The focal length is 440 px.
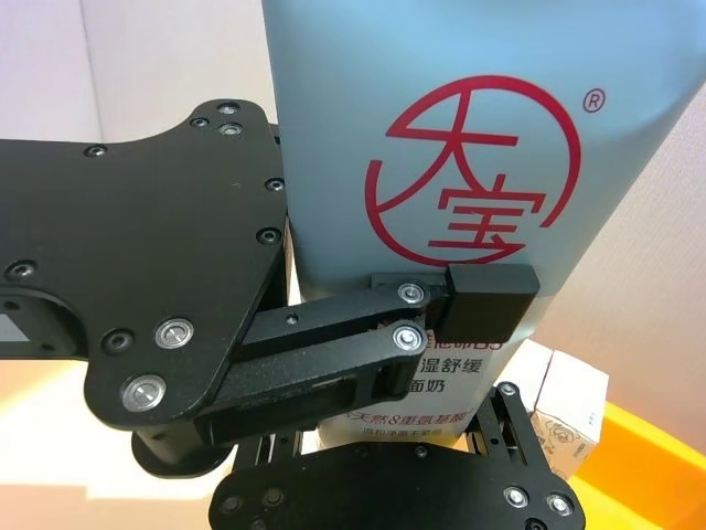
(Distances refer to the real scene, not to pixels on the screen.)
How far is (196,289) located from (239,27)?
0.396 metres

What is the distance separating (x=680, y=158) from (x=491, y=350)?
23.0cm

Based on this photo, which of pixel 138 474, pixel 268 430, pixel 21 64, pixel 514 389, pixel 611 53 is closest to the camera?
pixel 611 53

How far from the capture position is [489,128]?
0.235 ft

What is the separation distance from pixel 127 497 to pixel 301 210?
0.912 ft

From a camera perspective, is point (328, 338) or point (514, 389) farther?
point (514, 389)

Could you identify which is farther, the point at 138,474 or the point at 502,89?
the point at 138,474

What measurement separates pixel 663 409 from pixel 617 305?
0.088 m

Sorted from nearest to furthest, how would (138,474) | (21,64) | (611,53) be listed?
(611,53), (138,474), (21,64)

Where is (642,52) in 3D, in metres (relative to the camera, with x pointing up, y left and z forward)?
(0.032, -0.044, 0.065)

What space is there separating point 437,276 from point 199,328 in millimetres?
48

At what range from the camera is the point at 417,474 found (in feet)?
0.376

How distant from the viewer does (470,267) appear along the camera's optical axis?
0.089 m

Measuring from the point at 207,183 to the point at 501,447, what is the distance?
0.112m

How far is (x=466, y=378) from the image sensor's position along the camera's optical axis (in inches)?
4.38

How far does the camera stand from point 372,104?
7.0 cm

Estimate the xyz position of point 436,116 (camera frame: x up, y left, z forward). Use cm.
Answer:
(2.4, -1.3, 7.0)

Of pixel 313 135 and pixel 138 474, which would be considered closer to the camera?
pixel 313 135

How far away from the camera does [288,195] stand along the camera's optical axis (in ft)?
0.294

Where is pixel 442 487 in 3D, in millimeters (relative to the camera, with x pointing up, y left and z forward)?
(-58, -23, 111)

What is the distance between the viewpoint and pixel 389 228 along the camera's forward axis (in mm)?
84

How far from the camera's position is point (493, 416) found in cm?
13.9

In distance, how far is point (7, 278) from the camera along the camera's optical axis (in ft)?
0.233
